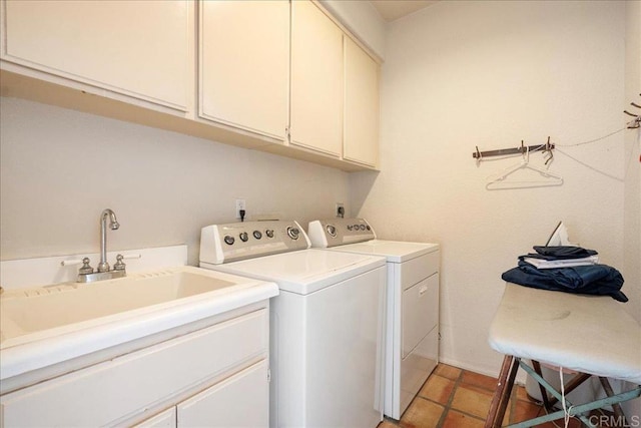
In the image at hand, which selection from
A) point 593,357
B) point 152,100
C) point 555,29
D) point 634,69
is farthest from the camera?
point 555,29

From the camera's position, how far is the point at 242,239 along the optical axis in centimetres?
143

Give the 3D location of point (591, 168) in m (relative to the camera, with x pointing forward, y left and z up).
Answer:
(1.67, -1.62, 0.27)

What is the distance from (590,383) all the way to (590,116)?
5.15 feet

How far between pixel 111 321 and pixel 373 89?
229cm

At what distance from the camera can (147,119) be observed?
3.86ft

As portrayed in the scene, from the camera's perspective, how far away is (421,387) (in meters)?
1.85

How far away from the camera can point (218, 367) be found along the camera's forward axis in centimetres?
85

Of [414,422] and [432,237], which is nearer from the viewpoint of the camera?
[414,422]

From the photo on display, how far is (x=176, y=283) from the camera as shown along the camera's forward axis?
4.05 ft

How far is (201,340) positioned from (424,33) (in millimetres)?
2585

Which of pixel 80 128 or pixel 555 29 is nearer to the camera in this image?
pixel 80 128

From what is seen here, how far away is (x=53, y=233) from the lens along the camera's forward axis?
3.36ft

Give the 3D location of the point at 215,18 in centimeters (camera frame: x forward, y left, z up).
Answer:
(116, 43, 81)

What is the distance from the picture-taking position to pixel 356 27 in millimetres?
1981

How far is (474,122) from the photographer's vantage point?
80.3 inches

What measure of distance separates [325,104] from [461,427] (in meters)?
2.01

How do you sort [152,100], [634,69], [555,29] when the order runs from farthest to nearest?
[555,29], [634,69], [152,100]

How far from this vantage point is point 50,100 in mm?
974

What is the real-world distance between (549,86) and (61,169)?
8.57 feet

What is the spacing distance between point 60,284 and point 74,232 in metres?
0.19

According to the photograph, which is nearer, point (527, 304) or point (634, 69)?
point (527, 304)

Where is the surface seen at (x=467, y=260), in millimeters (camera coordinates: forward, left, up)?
(2070, -1087, -341)
